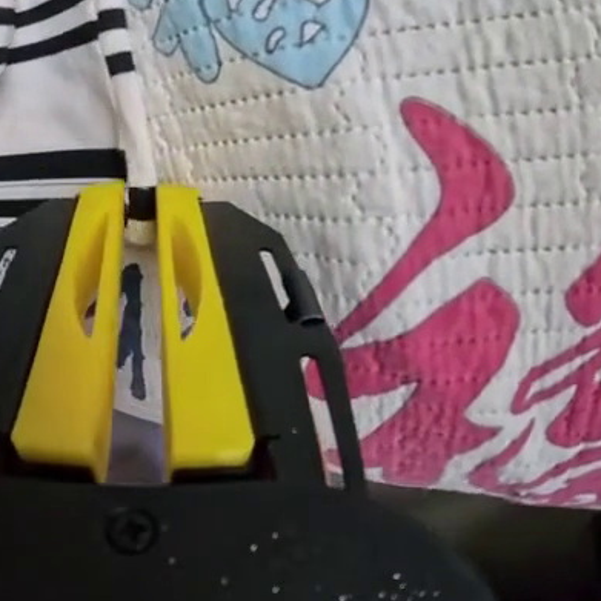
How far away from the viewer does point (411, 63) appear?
0.106 m

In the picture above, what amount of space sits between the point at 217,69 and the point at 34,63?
7.7 cm

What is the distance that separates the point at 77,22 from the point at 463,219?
0.141 meters

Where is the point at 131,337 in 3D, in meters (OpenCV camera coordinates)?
(-0.068, 0.017, 0.172)

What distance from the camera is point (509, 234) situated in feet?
0.395

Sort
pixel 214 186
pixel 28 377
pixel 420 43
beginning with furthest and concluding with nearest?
pixel 214 186
pixel 420 43
pixel 28 377

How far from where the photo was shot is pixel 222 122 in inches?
4.92

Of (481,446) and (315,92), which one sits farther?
(481,446)

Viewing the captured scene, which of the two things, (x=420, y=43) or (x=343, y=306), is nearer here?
(x=420, y=43)

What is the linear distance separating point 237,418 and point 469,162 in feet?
0.295

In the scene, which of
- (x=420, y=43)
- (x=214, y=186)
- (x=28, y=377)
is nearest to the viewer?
(x=28, y=377)

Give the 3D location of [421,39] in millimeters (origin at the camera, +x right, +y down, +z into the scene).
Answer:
(37, -65, 103)

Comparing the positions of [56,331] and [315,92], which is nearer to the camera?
[56,331]

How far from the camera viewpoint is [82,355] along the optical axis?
69mm

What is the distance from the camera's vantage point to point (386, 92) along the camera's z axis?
0.365 ft

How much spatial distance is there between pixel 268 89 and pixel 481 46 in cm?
6.1

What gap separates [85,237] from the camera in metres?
0.088

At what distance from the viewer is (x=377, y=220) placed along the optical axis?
128 millimetres

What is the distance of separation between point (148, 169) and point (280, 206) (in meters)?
0.045

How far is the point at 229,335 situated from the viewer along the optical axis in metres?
0.080

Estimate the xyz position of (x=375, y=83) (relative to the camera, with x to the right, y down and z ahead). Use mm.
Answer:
(23, -56, 110)

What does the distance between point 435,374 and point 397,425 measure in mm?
26

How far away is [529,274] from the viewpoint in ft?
0.407
